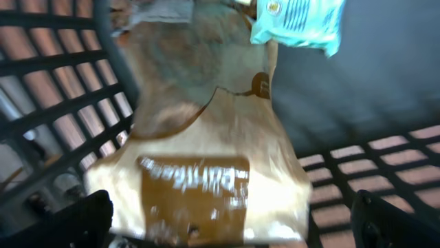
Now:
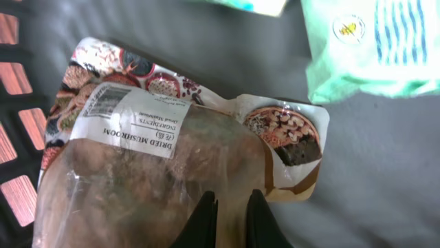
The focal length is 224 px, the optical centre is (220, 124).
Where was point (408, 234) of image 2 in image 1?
[321, 128]
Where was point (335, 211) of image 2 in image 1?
[284, 118]
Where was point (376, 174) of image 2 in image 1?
[305, 94]
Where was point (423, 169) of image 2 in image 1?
[328, 90]
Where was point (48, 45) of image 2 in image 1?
[104, 19]
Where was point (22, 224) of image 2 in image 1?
[109, 125]
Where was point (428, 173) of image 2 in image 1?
[331, 92]
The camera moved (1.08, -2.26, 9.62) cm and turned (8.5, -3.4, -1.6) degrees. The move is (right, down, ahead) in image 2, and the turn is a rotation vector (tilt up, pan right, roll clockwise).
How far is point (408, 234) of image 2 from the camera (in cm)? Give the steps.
Same point in image 1: (321, 128)
Lens distortion: small
Without the rotation = (321, 128) rotated by (-8.5, 3.4, 1.6) degrees = (339, 165)
Parallax in x = 339 − 408 = -69 px
Pixels from centre = 339 − 220 = 119 px
Depth = (focal length × move right − pixels from centre × move ahead) ÷ parallax = (224 × 1.08 − 119 × 9.62) ÷ (-69) = (241.92 − 1144.78) ÷ (-69) = -902.86 ÷ (-69) = 13.1 cm
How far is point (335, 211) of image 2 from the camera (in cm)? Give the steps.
Same point in image 1: (284, 118)
Lens distortion: small
Without the rotation = (284, 118) rotated by (-8.5, 3.4, 1.6) degrees = (299, 154)
Parallax in y = 154 − 211 = -57 px
Pixels from centre = 154 − 124 = 30 px
Depth = (focal length × move down − pixels from centre × move ahead) ÷ parallax = (224 × (-2.26) − 30 × 9.62) ÷ (-57) = (-506.24 − 288.6) ÷ (-57) = -794.84 ÷ (-57) = 13.9 cm
